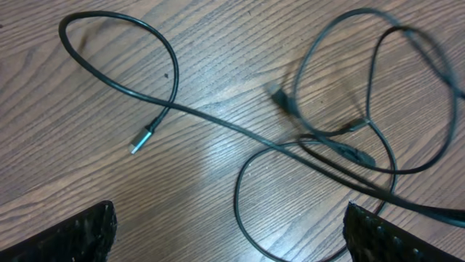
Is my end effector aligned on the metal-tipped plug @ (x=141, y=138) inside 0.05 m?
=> no
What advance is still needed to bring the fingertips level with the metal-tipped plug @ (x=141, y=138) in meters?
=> 0.138
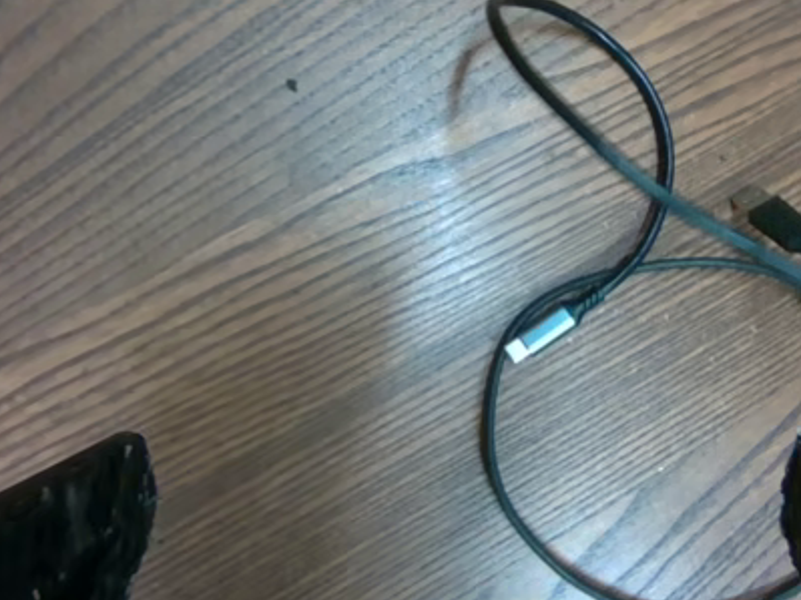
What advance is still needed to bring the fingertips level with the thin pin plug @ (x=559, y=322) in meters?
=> 0.144
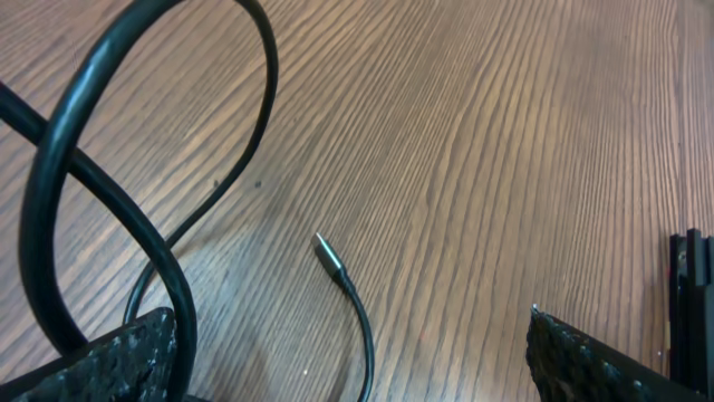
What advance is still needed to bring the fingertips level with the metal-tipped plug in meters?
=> 0.119
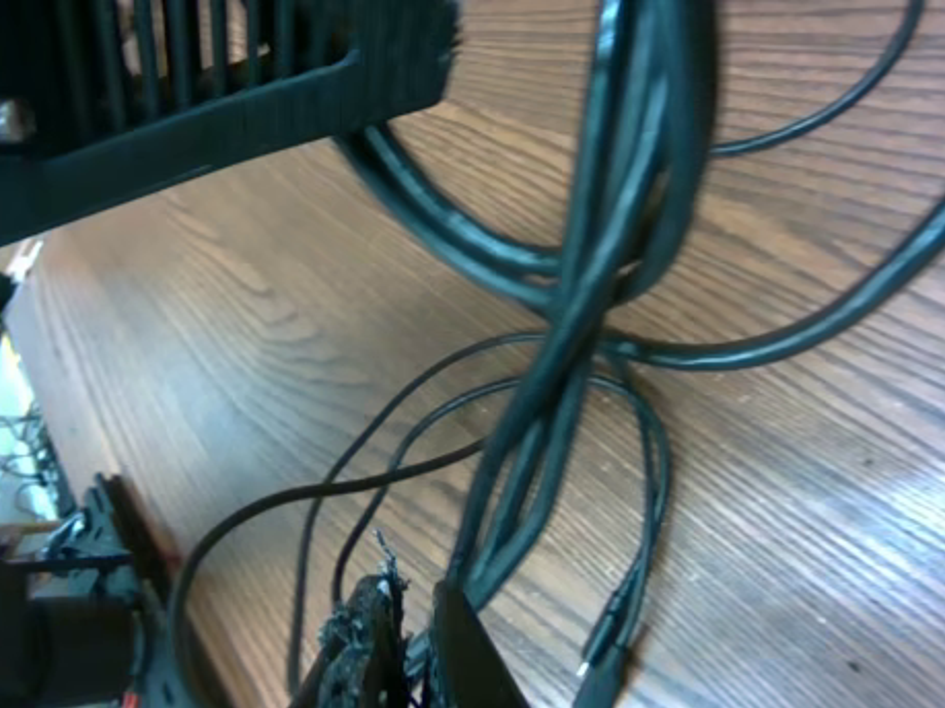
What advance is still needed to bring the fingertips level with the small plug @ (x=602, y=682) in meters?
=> 0.113
